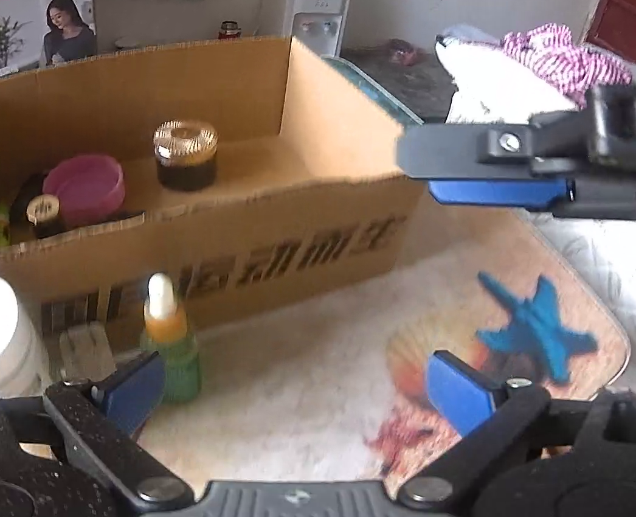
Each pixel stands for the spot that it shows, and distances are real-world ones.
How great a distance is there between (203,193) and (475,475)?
1.211 ft

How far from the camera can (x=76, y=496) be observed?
0.179 feet

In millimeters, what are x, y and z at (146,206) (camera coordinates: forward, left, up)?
(372, 149, 45)

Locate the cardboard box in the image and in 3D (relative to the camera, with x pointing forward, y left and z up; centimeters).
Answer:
(231,256), at (25.7, 4.9, 0.1)

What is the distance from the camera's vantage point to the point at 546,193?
0.480ft

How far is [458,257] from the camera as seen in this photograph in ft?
1.312

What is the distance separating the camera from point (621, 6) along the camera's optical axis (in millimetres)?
2123

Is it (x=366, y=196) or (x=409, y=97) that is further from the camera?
(x=409, y=97)

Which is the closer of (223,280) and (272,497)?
(272,497)

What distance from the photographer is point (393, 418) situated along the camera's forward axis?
0.917 feet

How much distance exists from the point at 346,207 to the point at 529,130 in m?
0.152

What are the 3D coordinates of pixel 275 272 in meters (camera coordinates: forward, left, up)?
(0.291, 0.027, -0.009)

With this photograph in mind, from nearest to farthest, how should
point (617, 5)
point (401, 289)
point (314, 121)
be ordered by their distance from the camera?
point (401, 289) < point (314, 121) < point (617, 5)

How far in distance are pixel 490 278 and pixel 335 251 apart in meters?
0.168

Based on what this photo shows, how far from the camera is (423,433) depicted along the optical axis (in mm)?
274

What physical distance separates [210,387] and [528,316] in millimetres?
268

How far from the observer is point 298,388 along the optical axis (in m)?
0.286

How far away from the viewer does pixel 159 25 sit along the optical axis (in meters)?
1.510
